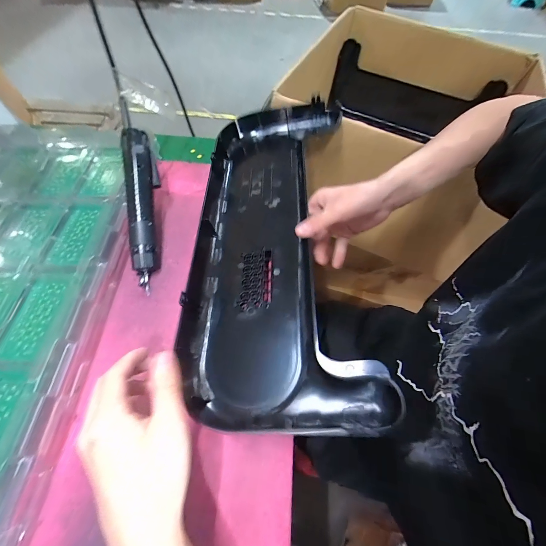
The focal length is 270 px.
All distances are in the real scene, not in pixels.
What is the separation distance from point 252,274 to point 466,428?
0.864 feet

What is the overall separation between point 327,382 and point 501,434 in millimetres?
141

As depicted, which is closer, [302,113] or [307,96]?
[302,113]

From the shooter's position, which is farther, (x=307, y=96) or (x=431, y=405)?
(x=307, y=96)

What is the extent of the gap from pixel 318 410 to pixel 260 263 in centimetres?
18.2

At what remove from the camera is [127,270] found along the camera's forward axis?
0.36 metres

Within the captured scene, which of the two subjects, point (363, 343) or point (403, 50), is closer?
point (363, 343)

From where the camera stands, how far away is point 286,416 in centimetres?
24.6

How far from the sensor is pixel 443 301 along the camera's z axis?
1.228 ft

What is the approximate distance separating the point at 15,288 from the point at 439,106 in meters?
1.14

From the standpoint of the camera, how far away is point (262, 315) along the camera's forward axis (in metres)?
0.32

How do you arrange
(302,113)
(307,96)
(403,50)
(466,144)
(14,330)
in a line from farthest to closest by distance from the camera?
(307,96) > (403,50) > (302,113) > (466,144) > (14,330)

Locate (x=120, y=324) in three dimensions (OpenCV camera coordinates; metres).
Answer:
(-0.188, 0.063, 0.335)

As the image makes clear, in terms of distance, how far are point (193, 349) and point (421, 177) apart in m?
0.34

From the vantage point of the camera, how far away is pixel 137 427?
19.4cm

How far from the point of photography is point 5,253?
0.35 metres

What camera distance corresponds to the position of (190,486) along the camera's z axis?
249 mm

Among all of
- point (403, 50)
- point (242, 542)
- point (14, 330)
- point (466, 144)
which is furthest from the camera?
point (403, 50)

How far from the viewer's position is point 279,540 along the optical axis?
0.794 ft

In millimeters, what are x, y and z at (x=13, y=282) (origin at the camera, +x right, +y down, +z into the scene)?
(-314, 11, 329)

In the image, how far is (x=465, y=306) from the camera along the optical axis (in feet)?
1.11

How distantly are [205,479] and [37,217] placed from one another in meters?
0.39

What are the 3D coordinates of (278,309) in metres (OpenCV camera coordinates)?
(0.007, 0.042, 0.317)
